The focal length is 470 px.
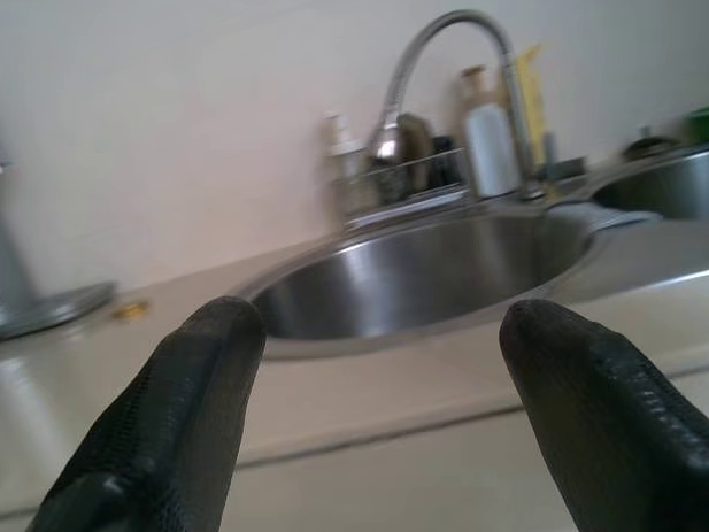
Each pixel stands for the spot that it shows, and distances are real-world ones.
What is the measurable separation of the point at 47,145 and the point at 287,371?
0.744 metres

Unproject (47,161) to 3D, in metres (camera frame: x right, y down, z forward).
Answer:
(-0.532, -0.181, 0.809)

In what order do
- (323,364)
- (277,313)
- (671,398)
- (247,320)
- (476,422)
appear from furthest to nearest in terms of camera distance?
1. (277,313)
2. (323,364)
3. (476,422)
4. (247,320)
5. (671,398)

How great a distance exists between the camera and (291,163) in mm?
776

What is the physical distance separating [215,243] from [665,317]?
2.312 ft

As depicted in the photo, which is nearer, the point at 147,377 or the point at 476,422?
the point at 147,377

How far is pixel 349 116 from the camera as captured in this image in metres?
0.750

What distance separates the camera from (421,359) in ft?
0.907

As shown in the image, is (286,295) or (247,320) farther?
(286,295)

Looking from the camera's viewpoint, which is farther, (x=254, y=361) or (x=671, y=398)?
(x=254, y=361)

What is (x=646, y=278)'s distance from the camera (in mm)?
299

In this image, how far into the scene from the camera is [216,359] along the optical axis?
2.92 inches

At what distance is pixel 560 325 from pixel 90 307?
0.796 m

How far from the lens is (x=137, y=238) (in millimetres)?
823

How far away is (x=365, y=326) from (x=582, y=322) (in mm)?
604

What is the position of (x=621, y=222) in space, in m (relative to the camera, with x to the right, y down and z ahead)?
(0.250, -0.041, 0.439)

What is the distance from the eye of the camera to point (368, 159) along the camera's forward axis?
724 millimetres

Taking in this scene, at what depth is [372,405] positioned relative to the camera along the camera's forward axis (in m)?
0.244

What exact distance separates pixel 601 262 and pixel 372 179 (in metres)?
0.412

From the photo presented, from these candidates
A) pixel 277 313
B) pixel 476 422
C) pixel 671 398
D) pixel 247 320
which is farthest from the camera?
pixel 277 313

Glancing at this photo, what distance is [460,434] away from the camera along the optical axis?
0.221m

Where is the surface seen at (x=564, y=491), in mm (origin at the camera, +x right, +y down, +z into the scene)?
(36, 39, 81)

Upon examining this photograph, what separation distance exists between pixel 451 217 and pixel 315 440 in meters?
0.508
